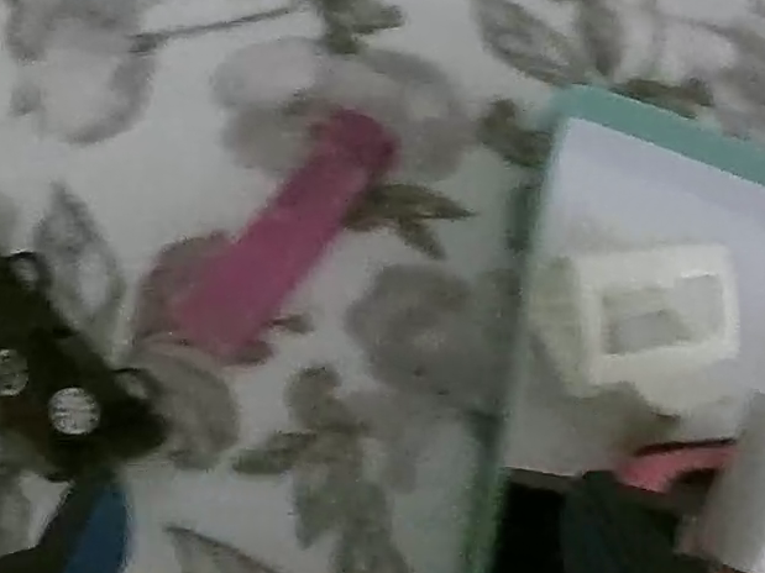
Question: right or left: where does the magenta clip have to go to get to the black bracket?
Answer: left

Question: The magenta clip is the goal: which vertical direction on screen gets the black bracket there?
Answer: up

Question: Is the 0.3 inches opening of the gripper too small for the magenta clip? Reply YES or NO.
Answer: YES.

